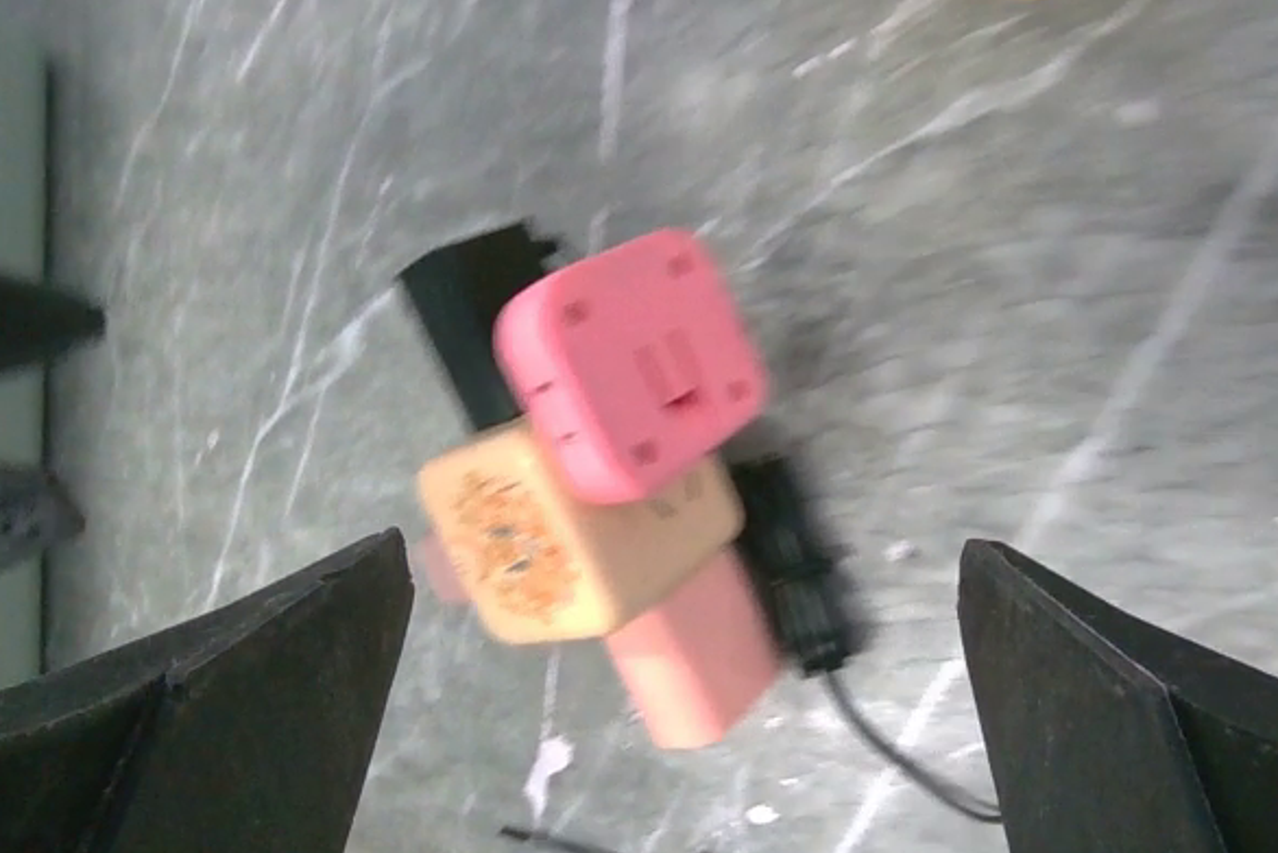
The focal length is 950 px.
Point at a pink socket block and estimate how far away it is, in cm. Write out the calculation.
Position in the image: (631, 363)
Edges: (580, 261), (686, 467)
Span in the image = √((686 - 580)² + (467 - 261)²) = 232 px
Actual span ≈ 5.5 cm
Distance = focal length × actual span / span in the image = 950 × 5.5 / 232 = 22.5 cm
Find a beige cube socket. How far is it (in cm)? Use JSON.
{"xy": [565, 563], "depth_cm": 22.8}
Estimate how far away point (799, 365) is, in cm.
28.3
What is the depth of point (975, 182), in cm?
25.8
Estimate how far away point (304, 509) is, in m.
0.386
